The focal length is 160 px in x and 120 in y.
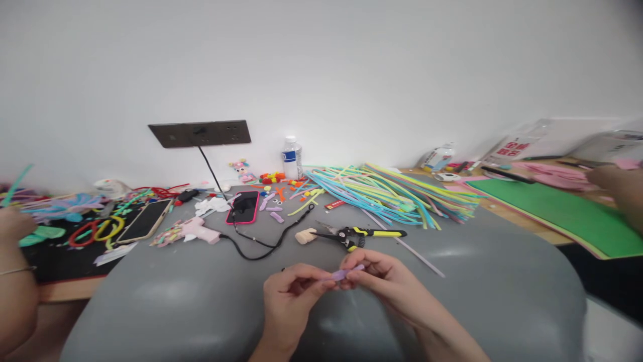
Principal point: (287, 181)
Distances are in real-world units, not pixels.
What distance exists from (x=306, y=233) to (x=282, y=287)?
0.496 feet

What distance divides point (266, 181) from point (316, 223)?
0.262 m

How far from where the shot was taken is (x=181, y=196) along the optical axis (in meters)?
0.502

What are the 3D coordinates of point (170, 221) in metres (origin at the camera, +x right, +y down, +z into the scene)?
(-0.315, 0.142, 0.422)

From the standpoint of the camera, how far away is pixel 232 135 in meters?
0.451

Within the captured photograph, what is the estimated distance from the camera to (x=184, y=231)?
0.362 meters

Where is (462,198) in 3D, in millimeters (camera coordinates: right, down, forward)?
(384, 48, 344)

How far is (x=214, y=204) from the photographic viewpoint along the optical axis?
0.445m

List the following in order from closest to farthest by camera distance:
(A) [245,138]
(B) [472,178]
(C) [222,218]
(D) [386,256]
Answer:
(D) [386,256]
(C) [222,218]
(A) [245,138]
(B) [472,178]

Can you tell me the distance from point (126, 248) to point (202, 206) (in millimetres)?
195

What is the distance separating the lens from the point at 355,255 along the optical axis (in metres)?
0.209

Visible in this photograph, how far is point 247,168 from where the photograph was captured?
21.43 inches

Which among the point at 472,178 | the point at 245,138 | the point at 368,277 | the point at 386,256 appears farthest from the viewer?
the point at 472,178

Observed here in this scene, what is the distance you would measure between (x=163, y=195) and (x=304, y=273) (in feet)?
1.879

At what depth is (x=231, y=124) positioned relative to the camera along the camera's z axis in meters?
0.427

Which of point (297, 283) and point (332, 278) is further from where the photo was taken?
point (297, 283)

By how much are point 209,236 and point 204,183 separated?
32.2cm

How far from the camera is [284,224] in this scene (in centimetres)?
38.0

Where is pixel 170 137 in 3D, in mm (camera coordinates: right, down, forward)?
(-324, -162, 433)

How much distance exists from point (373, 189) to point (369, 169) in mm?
140

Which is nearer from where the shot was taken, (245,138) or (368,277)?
(368,277)

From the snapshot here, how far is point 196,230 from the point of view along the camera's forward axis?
36.3cm

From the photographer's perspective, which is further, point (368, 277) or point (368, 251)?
point (368, 251)
